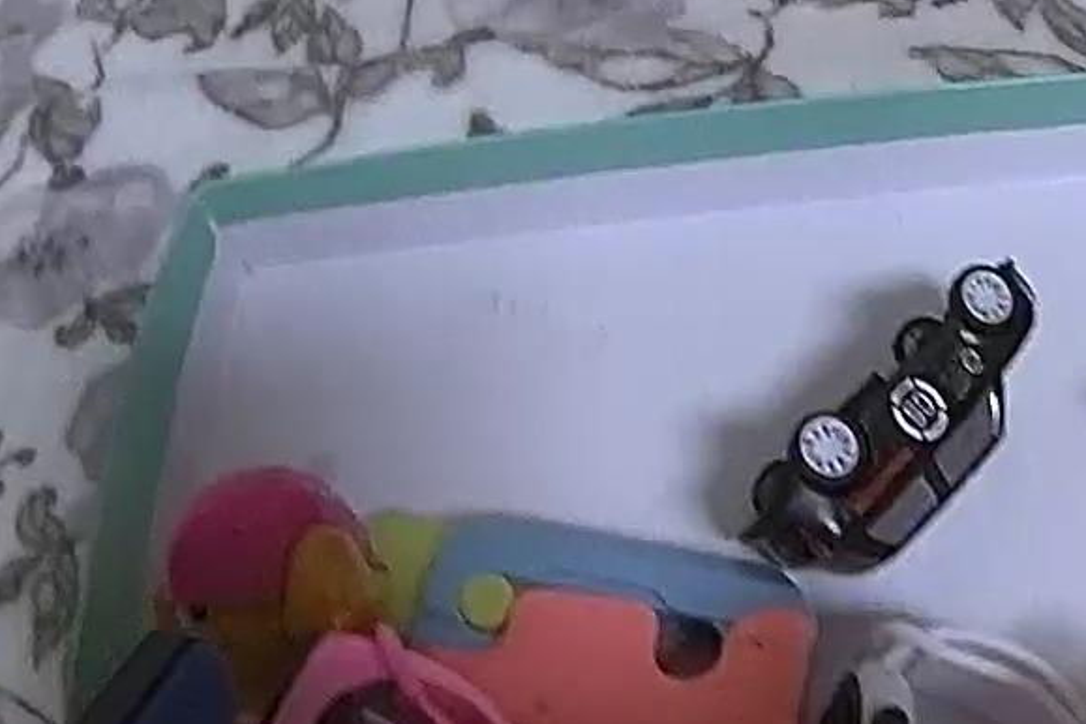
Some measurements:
Question: Should I advise someone starting from the orange-and-blue block at [648, 670] to search to the left in the image for the black toy car?
Answer: No.

Question: If a level laser beam moves downward across the image from its top, which of the black toy car or the orange-and-blue block at [648, 670] does it cross first?
Answer: The black toy car.

Question: Would it be false to say the black toy car is to the right of the orange-and-blue block at [648, 670] from the camera's view?
Answer: No.

